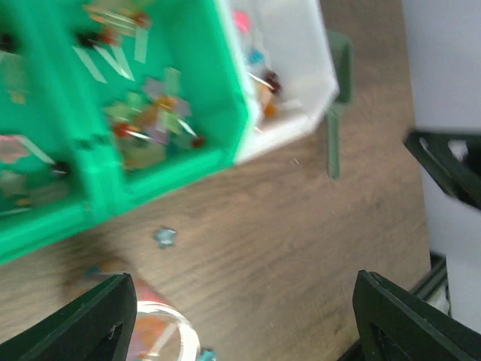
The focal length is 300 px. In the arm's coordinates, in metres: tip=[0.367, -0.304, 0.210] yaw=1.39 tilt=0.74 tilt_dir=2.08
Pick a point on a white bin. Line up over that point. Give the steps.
White bin: at (291, 28)
Spot straight below the gripper: (115, 224)
Offset right in the picture ≈ 0.163 m
Offset up in the picture ≈ 0.200 m
Picture right, in the arm's axes = (cos(yaw), sin(yaw)) = (cos(1.39), sin(1.39)) = (0.180, 0.984)
Picture up, in the arm's axes = (-sin(yaw), cos(yaw)) = (-0.984, 0.180)
Move = offset right × picture right + offset up × picture up = 0.163 × (0.180, 0.984) + 0.200 × (-0.984, 0.180) = (-0.167, 0.196) m
Target = tip + move = (0.367, -0.304) + (-0.167, 0.196) = (0.200, -0.108) m
Length of the move = √((-0.167)² + 0.196²) = 0.257 m
Lined up to begin with (within 0.02 m)? 0.257 ≥ 0.02, so no
